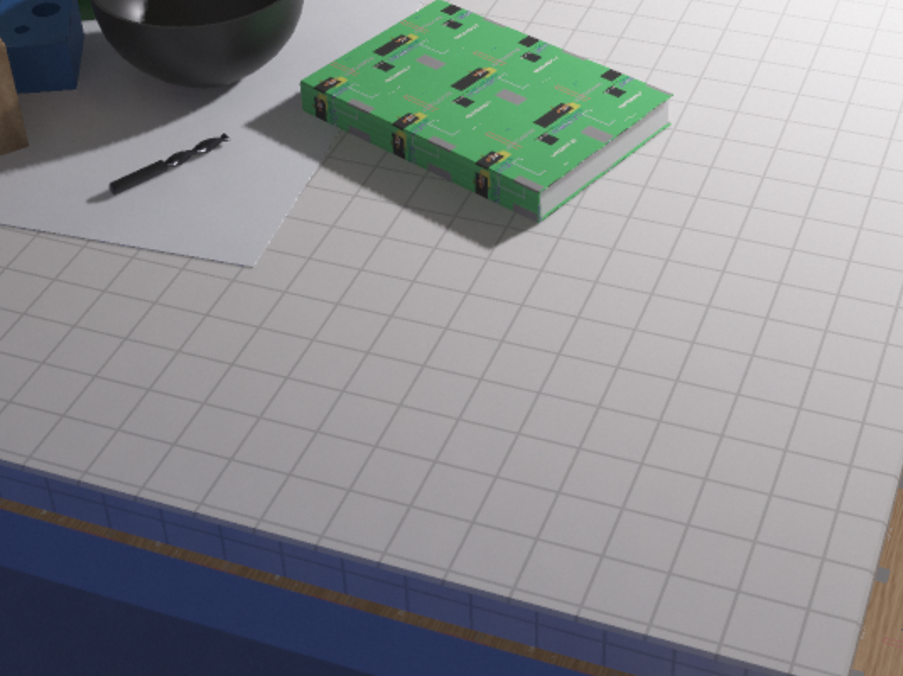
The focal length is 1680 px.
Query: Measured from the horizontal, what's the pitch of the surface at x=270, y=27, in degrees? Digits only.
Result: 83
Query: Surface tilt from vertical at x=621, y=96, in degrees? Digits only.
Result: 90
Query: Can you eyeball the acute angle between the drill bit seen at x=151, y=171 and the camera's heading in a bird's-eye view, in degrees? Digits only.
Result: 52
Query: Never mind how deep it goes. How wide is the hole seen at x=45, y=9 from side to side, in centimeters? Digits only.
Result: 1.9
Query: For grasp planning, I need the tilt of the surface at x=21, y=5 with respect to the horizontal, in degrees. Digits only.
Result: 0
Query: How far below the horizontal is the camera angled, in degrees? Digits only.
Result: 41
